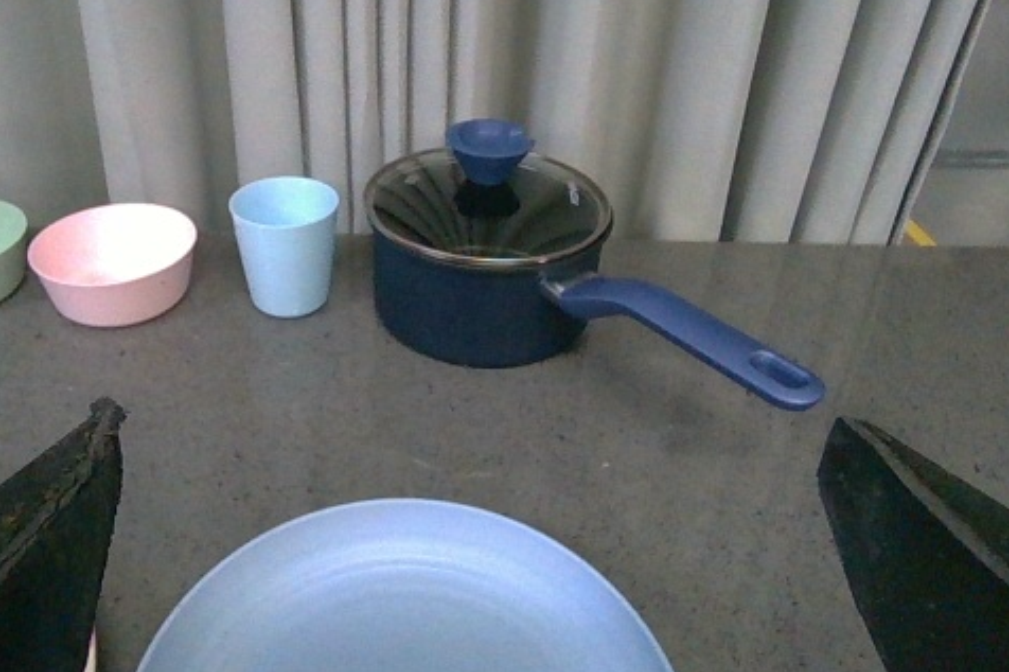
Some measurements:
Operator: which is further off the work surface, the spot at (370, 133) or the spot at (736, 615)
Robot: The spot at (370, 133)
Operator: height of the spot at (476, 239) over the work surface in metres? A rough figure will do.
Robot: Approximately 0.08 m
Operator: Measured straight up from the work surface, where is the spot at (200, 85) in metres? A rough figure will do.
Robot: Approximately 0.13 m
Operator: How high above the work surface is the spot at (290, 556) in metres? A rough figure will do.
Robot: Approximately 0.02 m
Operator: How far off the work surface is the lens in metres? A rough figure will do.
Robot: Approximately 0.35 m
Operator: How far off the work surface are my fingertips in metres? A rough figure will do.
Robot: Approximately 0.28 m
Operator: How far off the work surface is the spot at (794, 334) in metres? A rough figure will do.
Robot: Approximately 0.00 m
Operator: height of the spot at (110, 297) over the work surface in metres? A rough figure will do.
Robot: Approximately 0.03 m
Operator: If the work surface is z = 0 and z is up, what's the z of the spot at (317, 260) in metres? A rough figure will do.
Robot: Approximately 0.05 m
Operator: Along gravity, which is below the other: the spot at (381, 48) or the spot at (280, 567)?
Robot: The spot at (280, 567)
